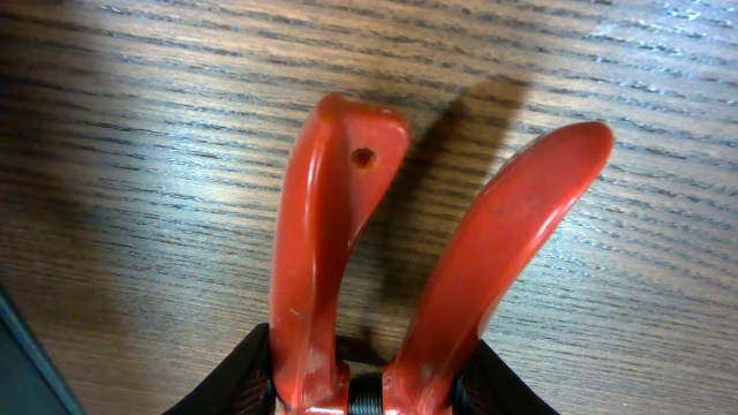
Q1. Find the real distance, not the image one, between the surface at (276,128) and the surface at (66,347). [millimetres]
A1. 106 millimetres

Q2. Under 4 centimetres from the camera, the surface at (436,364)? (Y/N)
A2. N

